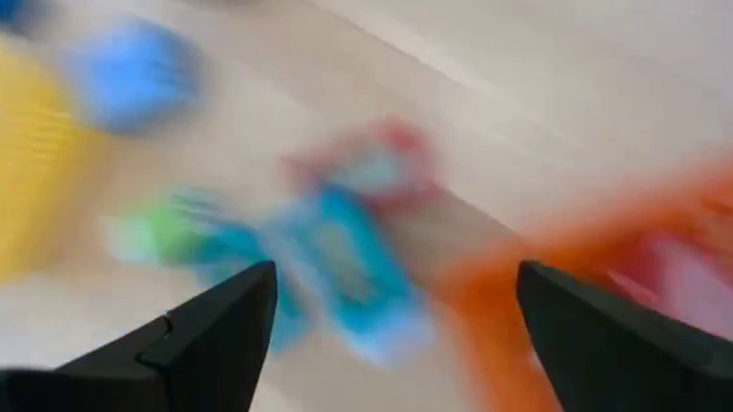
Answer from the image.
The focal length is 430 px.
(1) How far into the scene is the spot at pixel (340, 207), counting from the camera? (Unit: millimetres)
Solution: Around 217 millimetres.
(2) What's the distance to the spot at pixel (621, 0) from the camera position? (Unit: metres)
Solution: It's roughly 0.193 metres from the lens.
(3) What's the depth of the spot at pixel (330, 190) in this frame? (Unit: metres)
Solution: 0.223 metres from the camera.
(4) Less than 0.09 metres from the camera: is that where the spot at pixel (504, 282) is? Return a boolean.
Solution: False
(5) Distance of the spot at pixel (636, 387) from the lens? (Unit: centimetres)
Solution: Somewhere near 6.7 centimetres.
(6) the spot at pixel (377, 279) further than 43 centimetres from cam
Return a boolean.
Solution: False
